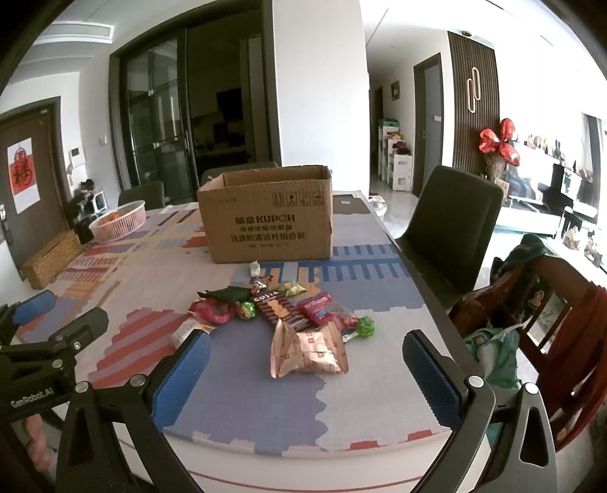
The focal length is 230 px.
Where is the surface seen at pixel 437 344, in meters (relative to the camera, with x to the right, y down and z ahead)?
(0.165, 0.104, 0.249)

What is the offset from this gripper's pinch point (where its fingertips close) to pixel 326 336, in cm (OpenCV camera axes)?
(2.0, 4.5, 11.6)

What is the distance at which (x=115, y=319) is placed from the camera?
302 mm

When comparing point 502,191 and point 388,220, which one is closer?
point 502,191

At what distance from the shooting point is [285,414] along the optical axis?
19.2 cm

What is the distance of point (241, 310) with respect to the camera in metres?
0.300

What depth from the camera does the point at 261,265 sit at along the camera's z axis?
429 millimetres

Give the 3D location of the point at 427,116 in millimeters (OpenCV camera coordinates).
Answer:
(1825, -2189, 2694)

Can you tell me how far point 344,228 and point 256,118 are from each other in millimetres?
1431

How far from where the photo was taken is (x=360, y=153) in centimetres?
144.1

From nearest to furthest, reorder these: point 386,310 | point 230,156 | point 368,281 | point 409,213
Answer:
point 386,310 → point 368,281 → point 230,156 → point 409,213

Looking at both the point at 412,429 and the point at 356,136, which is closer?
the point at 412,429

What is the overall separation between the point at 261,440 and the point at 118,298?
395 mm

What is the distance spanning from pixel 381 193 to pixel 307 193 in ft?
11.074

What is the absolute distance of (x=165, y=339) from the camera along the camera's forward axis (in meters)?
0.277

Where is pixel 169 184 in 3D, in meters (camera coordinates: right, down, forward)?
(-1.207, -0.678, 1.718)

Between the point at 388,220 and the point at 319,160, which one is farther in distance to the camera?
the point at 388,220

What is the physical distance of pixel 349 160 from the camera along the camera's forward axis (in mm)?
1470

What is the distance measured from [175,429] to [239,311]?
178mm

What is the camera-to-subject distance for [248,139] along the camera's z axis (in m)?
1.626

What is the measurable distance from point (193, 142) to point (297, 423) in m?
1.961

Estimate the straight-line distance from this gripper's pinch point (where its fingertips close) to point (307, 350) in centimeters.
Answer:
11.0

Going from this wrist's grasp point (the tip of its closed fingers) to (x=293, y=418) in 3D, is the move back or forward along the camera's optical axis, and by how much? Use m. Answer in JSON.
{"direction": "forward", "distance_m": 0.059}

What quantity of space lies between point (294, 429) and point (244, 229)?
0.322 meters

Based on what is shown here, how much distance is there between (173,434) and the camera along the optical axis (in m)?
0.160

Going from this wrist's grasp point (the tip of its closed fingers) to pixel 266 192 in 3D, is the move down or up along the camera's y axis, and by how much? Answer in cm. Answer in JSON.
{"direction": "up", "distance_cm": 14.6}

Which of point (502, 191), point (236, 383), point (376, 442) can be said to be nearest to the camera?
point (376, 442)
